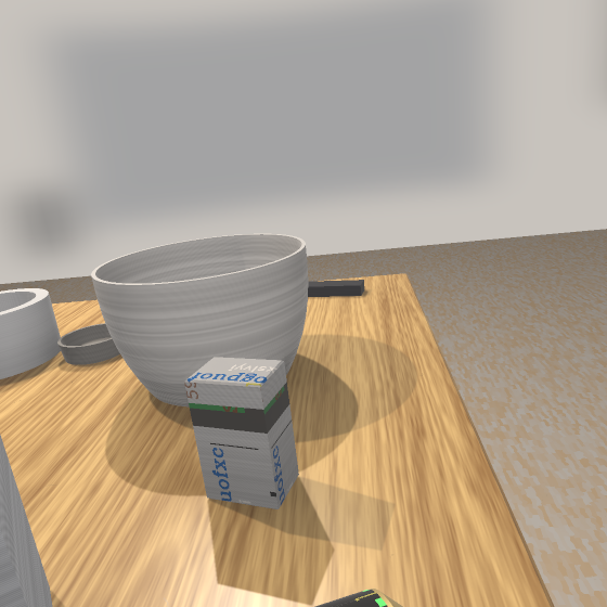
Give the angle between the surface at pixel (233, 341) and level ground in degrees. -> 78°
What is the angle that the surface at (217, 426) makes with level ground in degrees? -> 90°
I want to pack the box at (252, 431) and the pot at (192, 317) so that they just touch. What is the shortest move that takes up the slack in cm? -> 4.9 cm
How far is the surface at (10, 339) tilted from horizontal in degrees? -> 90°
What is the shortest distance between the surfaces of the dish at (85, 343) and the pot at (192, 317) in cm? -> 4.5 cm
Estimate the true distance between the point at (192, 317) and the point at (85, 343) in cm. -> 20.6 cm
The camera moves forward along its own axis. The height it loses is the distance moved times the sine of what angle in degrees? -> 17°
